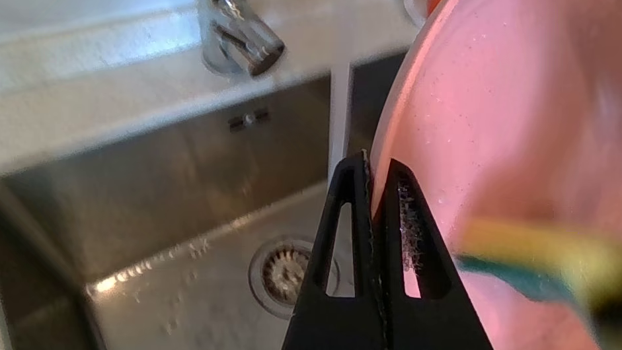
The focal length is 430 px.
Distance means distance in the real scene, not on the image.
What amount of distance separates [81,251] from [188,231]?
0.120 m

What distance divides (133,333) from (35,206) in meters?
0.177

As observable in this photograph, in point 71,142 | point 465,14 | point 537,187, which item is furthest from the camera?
point 71,142

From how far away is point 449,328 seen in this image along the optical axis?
0.076m

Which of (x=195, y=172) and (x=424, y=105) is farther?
(x=195, y=172)

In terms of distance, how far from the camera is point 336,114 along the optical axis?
53.4cm

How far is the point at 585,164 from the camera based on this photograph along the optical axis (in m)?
0.182

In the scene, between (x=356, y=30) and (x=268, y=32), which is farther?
(x=356, y=30)

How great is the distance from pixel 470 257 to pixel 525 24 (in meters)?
0.089

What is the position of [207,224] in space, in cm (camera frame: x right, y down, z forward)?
(-13.2, 6.3, 54.7)

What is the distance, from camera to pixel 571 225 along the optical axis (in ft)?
0.610

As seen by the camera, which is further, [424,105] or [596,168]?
[596,168]

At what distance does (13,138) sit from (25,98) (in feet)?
0.166

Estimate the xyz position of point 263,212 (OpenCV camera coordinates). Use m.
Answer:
(-0.065, 0.052, 0.588)

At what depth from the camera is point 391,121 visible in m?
0.111

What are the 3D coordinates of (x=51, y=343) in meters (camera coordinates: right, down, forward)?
(-0.212, 0.138, 0.351)

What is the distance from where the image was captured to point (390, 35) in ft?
1.765

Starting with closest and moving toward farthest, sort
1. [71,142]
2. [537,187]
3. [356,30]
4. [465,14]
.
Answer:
[465,14], [537,187], [71,142], [356,30]

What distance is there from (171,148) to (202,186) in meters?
0.072

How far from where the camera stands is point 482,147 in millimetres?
161

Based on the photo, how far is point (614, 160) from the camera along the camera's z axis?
0.184 m

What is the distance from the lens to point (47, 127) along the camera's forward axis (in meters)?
0.393

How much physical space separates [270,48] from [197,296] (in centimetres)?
30.2
